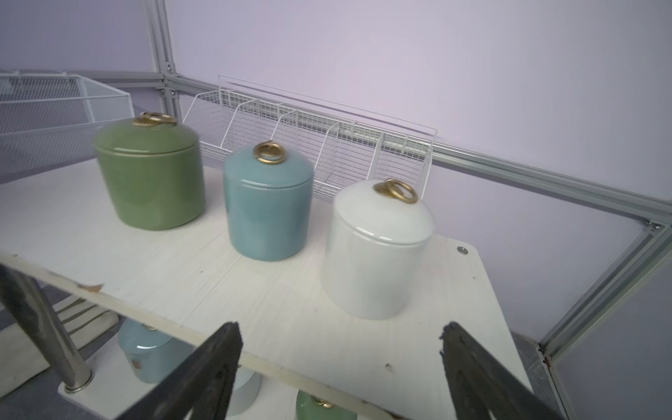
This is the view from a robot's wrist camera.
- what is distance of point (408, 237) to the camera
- 150 mm
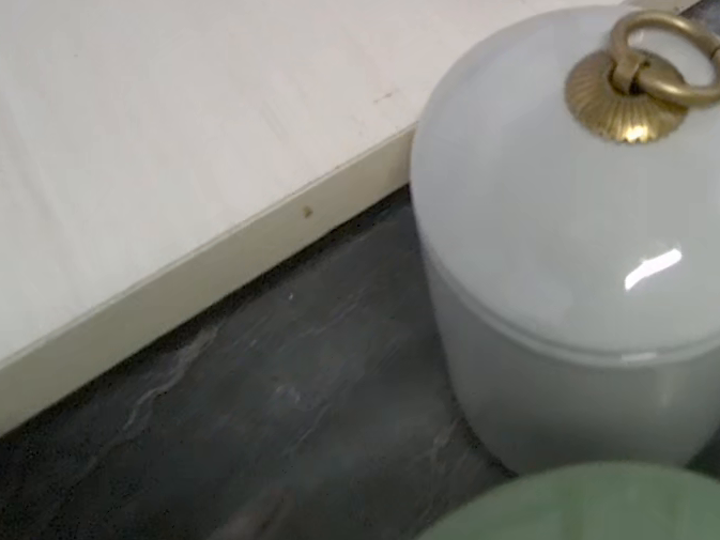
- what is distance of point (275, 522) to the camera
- 103 mm
